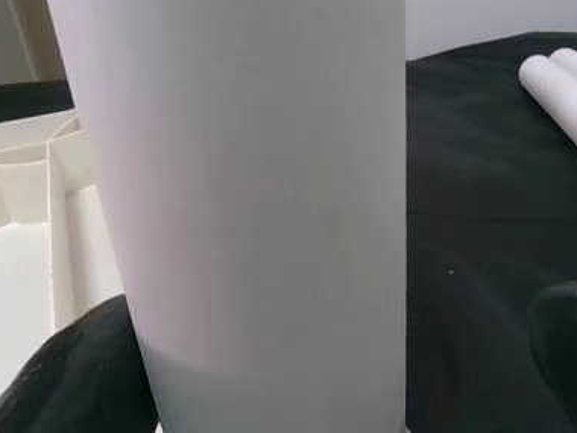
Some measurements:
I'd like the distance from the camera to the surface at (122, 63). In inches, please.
It's roughly 2.5 in from the lens.
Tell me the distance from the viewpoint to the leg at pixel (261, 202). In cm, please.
Depth: 6.5 cm.
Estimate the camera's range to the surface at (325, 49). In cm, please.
I'd say 6.3 cm.
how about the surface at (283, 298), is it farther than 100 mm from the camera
no
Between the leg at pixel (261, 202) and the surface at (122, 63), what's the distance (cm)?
Estimated: 2.0 cm.
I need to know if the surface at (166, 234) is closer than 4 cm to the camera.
no
